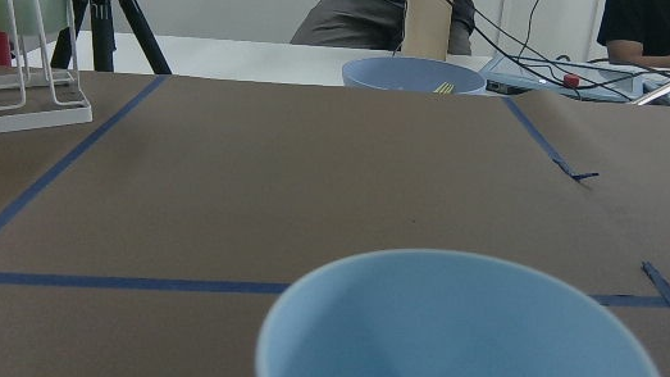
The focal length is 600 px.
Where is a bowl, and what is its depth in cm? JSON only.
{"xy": [391, 71], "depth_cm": 87.6}
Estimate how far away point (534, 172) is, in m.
0.503
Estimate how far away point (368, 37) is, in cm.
149.6
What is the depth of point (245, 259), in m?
0.348
